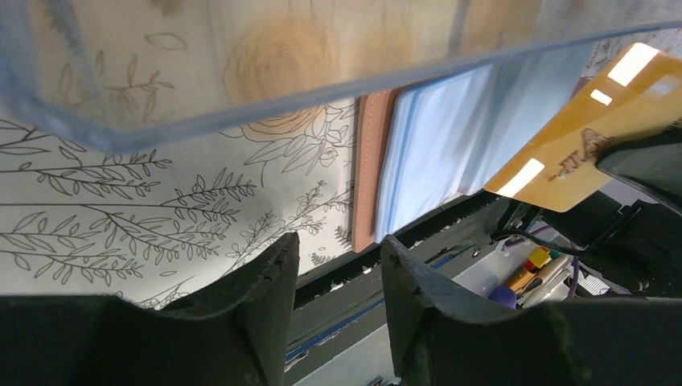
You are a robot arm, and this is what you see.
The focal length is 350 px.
Question: Would the yellow VIP credit card remain out ahead of the end effector after it moves 1.7 cm forward?
A) No
B) Yes
Answer: B

Question: lateral offset of the yellow VIP credit card from the gripper fingers?
A) left: 12 cm
B) right: 12 cm
Answer: B

